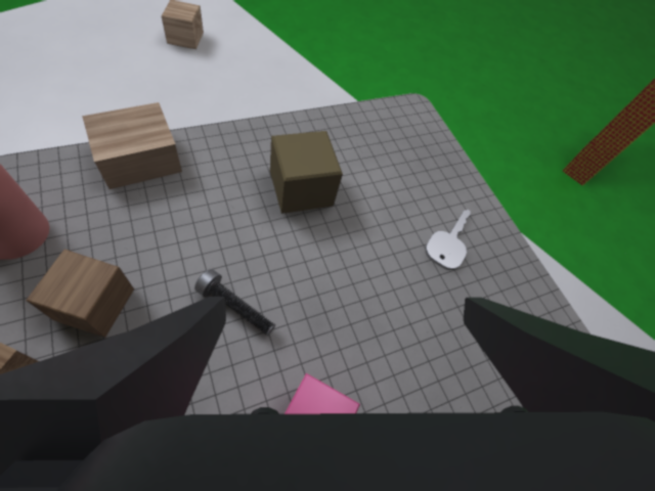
[request] distance from camera to pixel 42,48 (millimetres)? No need to be exact. Format: JSON
[reply] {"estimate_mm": 301}
[request] Give an estimate of the distance between pixel 609,266 and the cube at 304,171. Report lengths in millimetres. No need to be exact. Format: JSON
[reply] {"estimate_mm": 1295}
[request] Is the bolt at 232,302 nearer than 100 mm to the camera or not? Format: JSON
[reply] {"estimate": false}
